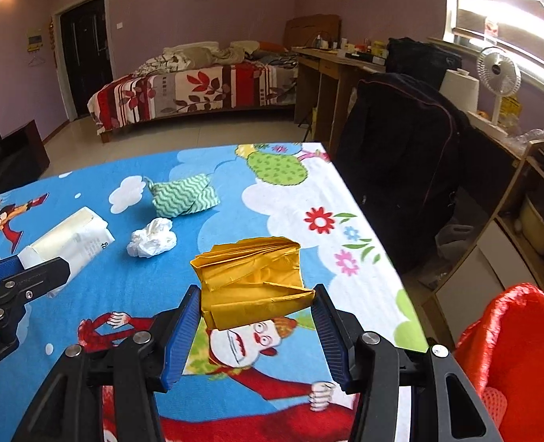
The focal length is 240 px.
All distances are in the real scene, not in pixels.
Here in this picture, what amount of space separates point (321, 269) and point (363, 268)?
44 mm

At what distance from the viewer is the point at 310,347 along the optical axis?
170mm

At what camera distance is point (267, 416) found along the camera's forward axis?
129 mm

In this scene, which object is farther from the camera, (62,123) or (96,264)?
(62,123)

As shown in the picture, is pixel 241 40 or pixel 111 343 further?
pixel 241 40

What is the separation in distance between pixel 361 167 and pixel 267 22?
3.051m

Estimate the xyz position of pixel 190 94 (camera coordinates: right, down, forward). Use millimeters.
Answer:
(-668, -1070, 1772)

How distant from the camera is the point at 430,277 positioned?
0.863 metres

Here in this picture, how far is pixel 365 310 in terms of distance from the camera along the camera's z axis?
0.639ft

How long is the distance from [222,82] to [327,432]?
2146mm

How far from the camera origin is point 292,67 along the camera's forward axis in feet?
6.000

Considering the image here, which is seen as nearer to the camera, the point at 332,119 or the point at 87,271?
the point at 87,271

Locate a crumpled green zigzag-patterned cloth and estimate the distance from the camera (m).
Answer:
[184, 196], 0.258 m

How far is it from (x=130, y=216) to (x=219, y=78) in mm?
1897

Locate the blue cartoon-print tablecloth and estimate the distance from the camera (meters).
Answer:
(105, 298), 0.185 meters

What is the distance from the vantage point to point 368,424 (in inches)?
1.48

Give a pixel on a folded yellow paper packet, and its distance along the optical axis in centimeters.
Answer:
(251, 279), 11.1 centimeters

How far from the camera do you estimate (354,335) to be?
0.248 feet

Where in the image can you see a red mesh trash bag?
(524,350)

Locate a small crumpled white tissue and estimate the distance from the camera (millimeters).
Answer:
[152, 243], 211 millimeters

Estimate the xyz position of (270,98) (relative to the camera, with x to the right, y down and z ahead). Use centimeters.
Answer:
(-0.3, -106.0, 192.8)

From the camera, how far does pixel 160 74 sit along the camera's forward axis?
1684mm
